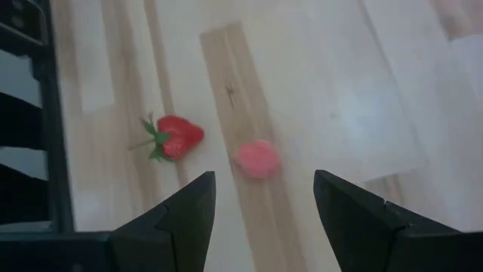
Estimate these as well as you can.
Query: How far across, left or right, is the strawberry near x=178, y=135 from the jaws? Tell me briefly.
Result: From here, 2.2 inches to the left.
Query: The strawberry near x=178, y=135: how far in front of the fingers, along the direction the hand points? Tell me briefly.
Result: Approximately 2.6 inches.
